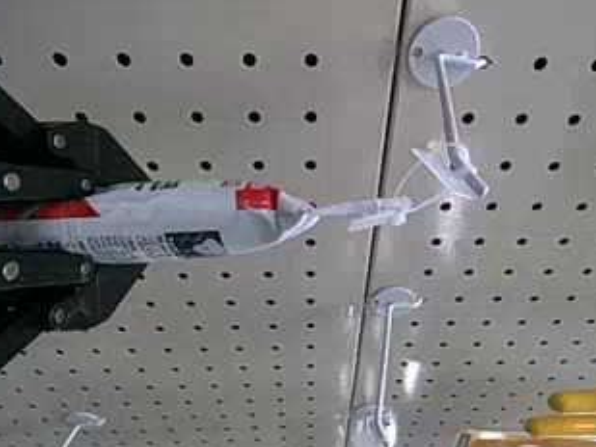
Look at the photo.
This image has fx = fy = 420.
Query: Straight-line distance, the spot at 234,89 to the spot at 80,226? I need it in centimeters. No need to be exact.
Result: 12
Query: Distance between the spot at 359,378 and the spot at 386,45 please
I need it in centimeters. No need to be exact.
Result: 29
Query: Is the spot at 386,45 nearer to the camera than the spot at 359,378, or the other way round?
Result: spot at 386,45
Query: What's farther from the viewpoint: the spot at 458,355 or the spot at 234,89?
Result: spot at 458,355
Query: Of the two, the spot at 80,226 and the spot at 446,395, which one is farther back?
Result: spot at 446,395
